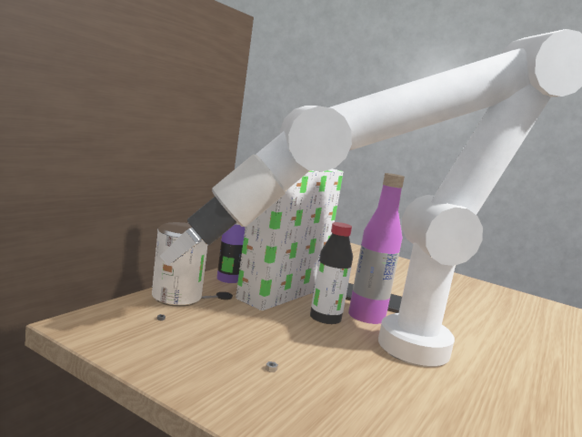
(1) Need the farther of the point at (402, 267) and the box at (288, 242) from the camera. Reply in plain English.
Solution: In terms of distance to the camera, between the point at (402, 267) and the box at (288, 242) the larger belongs to the point at (402, 267).
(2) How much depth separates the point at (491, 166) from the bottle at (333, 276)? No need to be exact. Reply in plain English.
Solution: In this image, the bottle at (333, 276) is behind the point at (491, 166) by roughly 105mm.
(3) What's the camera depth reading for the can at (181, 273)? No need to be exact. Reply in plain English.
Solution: From the lens, the can at (181, 273) is about 694mm away.
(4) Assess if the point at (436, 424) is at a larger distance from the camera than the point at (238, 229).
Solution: no
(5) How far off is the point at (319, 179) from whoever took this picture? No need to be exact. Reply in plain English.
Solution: Looking through the camera, the point at (319, 179) is about 774mm away.
